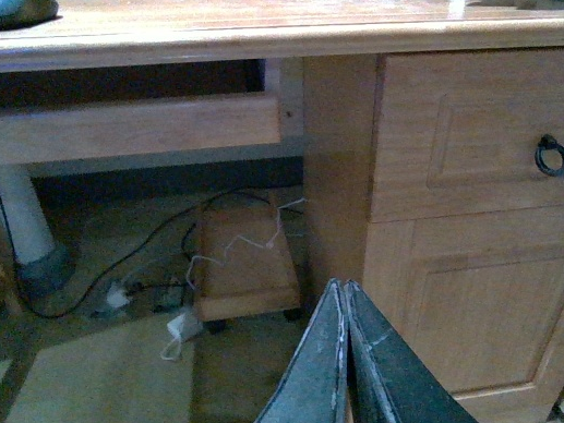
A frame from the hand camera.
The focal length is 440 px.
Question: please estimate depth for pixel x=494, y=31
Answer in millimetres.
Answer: I'd estimate 382 millimetres.

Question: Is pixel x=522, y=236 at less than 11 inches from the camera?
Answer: No

